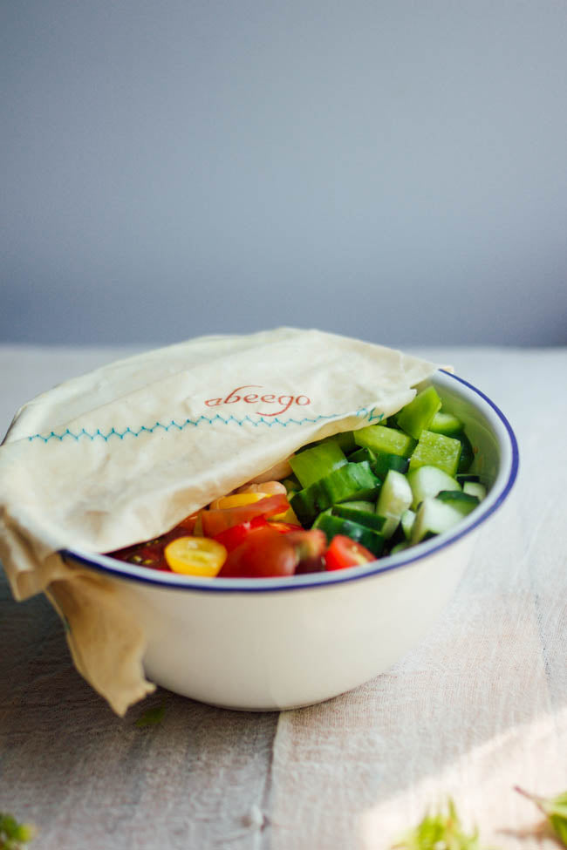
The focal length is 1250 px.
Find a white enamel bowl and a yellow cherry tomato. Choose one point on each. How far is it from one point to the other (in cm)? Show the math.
White enamel bowl: at (309, 609), depth: about 47.8 cm
Yellow cherry tomato: at (195, 556), depth: about 51.9 cm
Offset in the image plane: about 4.9 cm
Depth offset = 51.9 - 47.8 = 4.1 cm
Straight-line distance = sqrt(offset in the image plane^2 + depth offset^2) = sqrt(4.9^2 + 4.1^2) = 6.4 cm
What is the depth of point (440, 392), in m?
0.625
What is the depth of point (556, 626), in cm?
59.7
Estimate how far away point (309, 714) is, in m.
0.542
